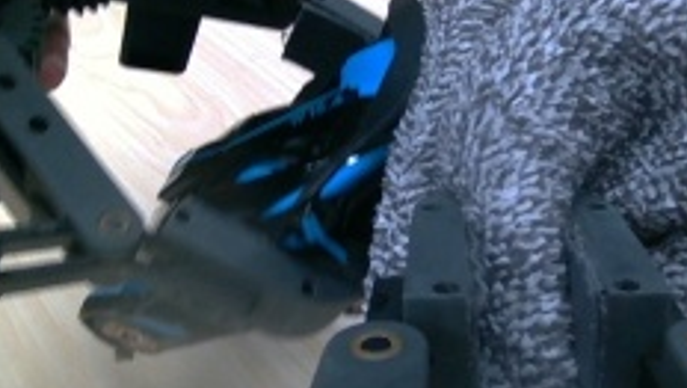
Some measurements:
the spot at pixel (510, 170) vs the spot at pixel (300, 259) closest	The spot at pixel (510, 170)
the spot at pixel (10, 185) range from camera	13.3 centimeters
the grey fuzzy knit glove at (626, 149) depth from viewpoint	8.9 centimeters
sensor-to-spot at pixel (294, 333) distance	13.5 centimeters
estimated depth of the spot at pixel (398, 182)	10.5 centimeters
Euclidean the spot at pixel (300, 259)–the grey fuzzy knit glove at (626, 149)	6.6 centimeters
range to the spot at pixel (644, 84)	8.4 centimeters
